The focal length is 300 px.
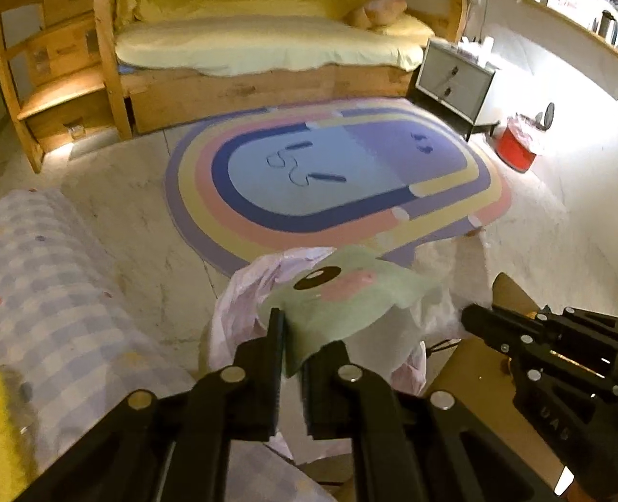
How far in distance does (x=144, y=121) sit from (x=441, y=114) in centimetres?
153.5

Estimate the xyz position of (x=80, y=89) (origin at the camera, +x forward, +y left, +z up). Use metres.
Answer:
(0.750, 0.866, 0.623)

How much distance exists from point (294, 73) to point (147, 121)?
2.174 ft

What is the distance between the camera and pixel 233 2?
1.449 metres

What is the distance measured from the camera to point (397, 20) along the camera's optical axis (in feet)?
4.754

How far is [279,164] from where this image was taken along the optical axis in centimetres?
97.3

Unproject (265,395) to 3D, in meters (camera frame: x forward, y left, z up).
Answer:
(0.071, 0.011, -0.038)

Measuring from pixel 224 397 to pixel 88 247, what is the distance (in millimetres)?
326

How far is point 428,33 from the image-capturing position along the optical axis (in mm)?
1422

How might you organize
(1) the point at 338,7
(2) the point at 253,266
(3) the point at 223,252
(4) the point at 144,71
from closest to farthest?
1. (2) the point at 253,266
2. (3) the point at 223,252
3. (4) the point at 144,71
4. (1) the point at 338,7

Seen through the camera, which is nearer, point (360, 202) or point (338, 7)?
point (360, 202)

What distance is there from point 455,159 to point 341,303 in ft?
4.440

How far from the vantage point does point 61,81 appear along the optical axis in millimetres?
796

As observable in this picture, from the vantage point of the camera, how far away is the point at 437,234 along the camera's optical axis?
2.868 feet

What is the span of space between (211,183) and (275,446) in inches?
31.33

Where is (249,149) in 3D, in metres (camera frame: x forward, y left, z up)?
(1.011, 0.212, 0.369)

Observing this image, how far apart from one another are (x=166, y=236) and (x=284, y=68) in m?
0.870

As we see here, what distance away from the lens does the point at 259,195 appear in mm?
868

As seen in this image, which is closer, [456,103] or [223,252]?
[223,252]

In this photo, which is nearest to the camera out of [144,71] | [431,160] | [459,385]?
[459,385]

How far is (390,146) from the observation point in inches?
45.41

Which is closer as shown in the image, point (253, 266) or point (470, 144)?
point (253, 266)

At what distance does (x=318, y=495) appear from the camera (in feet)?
0.516
